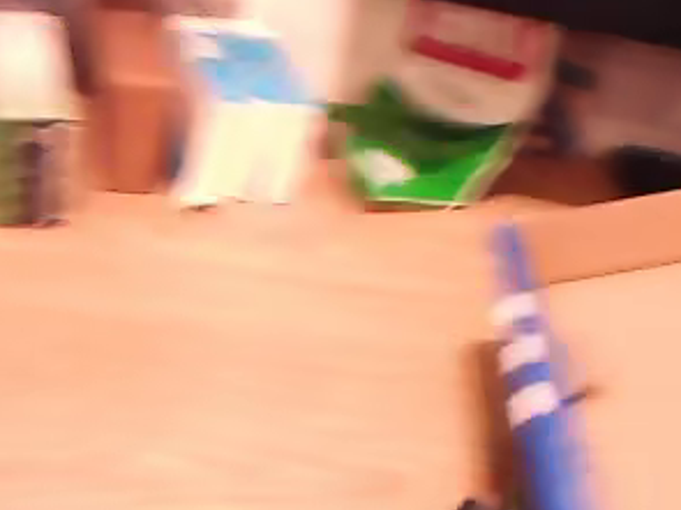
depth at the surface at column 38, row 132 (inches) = 17.9
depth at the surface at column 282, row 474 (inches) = 14.3
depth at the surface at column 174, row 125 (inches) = 20.4
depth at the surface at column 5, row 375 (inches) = 15.3
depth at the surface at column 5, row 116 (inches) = 17.8
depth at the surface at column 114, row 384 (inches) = 15.5
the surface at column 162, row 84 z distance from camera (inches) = 20.2
